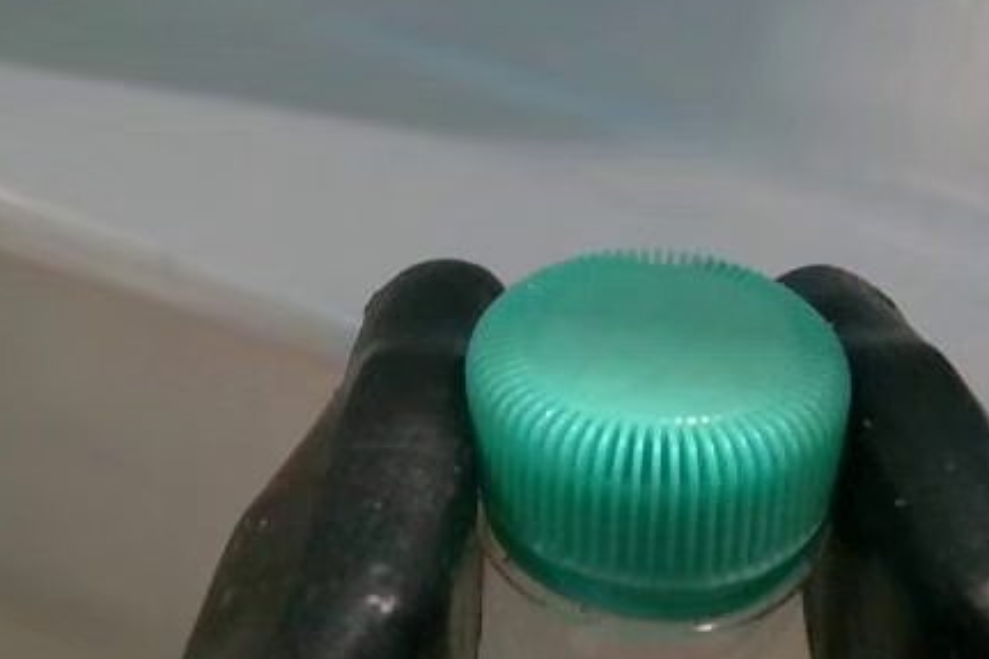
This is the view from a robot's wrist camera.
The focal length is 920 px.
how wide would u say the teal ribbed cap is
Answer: 27 mm
